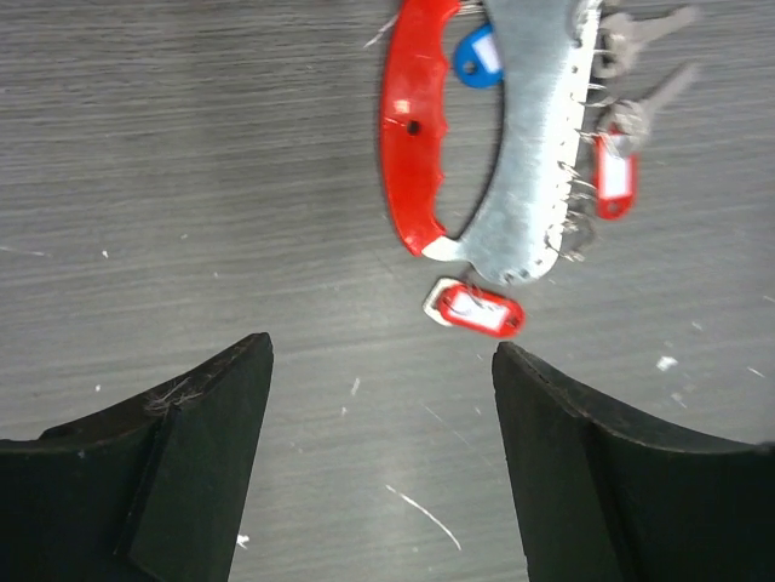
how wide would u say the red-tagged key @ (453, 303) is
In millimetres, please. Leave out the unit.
21
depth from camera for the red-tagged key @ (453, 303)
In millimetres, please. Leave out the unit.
242
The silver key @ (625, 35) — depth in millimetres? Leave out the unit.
207
